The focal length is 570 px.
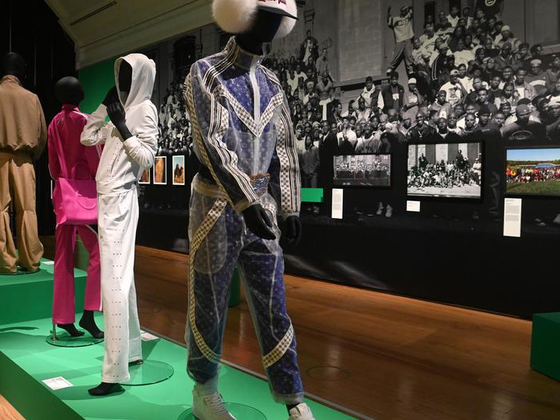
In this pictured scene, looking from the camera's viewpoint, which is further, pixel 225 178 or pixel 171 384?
pixel 171 384

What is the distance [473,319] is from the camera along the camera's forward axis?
6022 millimetres

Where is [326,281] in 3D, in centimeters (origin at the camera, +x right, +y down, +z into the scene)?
(66, 102, 809)

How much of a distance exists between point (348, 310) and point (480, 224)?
1.75 meters

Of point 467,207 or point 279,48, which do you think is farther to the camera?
point 279,48

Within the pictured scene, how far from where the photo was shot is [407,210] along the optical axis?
705cm

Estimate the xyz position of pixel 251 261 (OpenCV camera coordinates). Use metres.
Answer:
(-0.12, 0.21, 2.35)

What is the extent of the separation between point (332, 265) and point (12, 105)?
465 centimetres

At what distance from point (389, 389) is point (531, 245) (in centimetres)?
284

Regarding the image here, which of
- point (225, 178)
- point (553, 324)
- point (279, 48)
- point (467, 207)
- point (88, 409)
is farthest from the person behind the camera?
point (279, 48)

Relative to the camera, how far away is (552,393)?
393 centimetres

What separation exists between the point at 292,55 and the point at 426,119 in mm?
2536

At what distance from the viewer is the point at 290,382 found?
7.48ft

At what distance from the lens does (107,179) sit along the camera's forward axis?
3110mm

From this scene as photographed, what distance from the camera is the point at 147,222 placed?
1184 cm

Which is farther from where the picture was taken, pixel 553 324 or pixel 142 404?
pixel 553 324

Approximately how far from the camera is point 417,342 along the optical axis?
5118mm

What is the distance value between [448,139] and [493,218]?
1.07 m

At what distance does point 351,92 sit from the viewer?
7.66 m

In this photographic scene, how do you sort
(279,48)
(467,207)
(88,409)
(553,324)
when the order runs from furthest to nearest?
1. (279,48)
2. (467,207)
3. (553,324)
4. (88,409)

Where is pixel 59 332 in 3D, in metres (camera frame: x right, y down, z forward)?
(-1.67, 0.93, 4.25)

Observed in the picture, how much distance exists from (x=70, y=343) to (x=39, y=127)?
2.25 m

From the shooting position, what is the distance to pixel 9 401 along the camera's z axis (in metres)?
3.65
